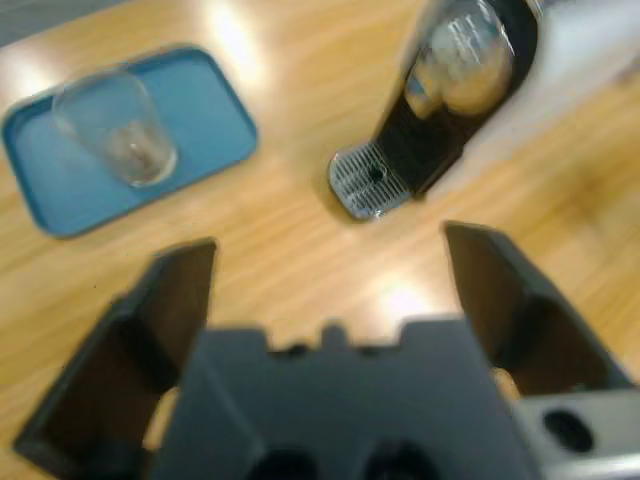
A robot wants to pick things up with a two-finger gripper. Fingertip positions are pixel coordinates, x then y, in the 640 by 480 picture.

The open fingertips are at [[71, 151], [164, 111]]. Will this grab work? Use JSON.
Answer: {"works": true}

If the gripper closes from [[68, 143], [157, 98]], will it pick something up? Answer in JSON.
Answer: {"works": true}

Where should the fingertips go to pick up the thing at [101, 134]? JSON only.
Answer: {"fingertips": [[76, 155], [162, 106]]}

